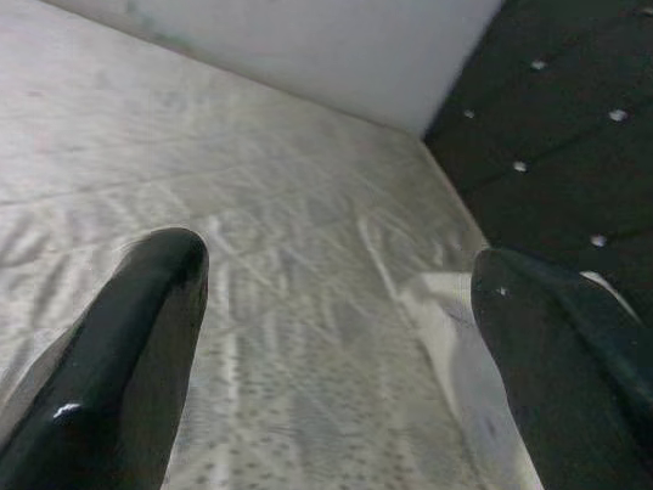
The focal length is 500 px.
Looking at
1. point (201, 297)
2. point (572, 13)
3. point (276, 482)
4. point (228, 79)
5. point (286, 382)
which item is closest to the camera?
point (201, 297)

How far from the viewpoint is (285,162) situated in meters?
0.981

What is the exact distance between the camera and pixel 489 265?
0.328 ft

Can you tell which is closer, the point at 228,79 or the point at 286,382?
the point at 286,382

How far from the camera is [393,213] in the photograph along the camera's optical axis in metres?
1.011

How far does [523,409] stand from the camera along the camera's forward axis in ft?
0.285

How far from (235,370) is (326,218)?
0.396m

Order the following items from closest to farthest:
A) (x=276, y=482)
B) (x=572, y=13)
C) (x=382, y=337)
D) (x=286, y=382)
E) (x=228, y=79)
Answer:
(x=276, y=482) → (x=286, y=382) → (x=382, y=337) → (x=572, y=13) → (x=228, y=79)

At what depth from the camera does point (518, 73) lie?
1.110 m

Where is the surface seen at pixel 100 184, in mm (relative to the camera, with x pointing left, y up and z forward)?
(320, 86, 692)

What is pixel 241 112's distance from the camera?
3.514 feet

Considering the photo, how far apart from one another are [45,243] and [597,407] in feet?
2.040

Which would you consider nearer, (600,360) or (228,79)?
(600,360)

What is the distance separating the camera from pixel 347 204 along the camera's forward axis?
3.138ft

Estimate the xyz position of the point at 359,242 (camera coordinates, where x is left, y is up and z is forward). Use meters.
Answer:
(-0.058, 0.005, 0.873)

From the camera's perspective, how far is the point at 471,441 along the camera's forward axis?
0.597 metres

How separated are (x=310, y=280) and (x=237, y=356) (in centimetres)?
19.7

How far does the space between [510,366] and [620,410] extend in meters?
0.029

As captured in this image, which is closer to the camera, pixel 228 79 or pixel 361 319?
pixel 361 319

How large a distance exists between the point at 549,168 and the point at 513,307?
3.223 feet

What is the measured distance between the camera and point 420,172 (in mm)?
1232

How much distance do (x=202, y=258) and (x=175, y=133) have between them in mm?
851

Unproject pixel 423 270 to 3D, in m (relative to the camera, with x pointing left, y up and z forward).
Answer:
(-0.173, -0.045, 0.891)
